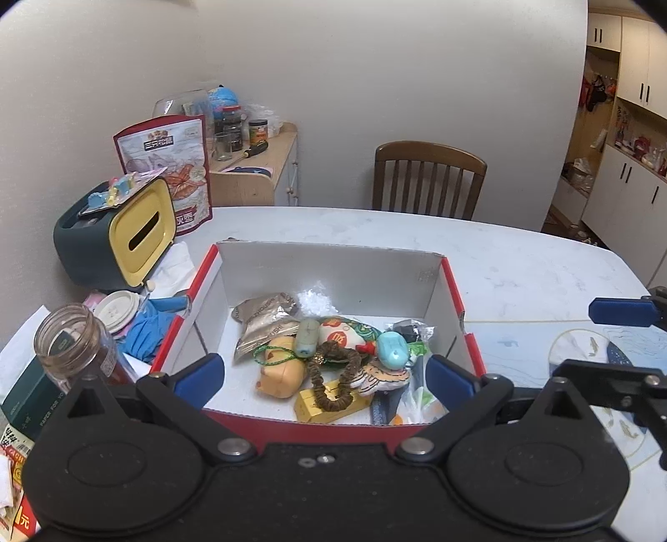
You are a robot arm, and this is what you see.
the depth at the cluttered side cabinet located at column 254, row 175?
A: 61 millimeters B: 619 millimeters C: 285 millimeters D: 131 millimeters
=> B
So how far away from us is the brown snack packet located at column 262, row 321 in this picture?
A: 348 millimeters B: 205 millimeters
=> A
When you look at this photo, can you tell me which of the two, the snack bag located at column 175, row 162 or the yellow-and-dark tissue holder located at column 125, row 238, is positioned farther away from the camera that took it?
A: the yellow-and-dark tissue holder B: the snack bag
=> B
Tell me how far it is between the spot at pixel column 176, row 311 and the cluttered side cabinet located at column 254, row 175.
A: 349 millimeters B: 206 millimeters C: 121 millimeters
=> A
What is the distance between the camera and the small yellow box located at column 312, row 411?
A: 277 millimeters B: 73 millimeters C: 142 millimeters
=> A
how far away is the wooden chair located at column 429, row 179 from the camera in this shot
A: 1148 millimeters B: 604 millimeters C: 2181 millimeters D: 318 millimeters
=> A
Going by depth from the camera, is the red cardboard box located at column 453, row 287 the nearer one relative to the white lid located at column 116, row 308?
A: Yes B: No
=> A
